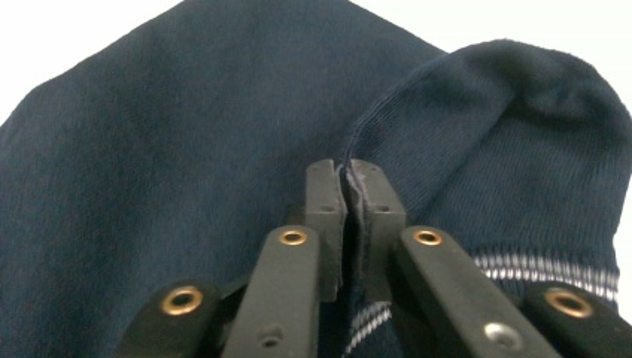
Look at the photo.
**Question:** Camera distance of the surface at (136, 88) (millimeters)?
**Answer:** approx. 128mm

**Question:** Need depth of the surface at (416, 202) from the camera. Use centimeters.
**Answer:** approx. 11cm

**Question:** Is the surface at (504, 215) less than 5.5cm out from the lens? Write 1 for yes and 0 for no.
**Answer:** 0

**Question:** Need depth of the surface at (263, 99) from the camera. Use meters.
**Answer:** approx. 0.16m

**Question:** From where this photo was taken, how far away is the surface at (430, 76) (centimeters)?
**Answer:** approx. 13cm

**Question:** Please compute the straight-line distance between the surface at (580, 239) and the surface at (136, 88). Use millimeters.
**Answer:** approx. 166mm

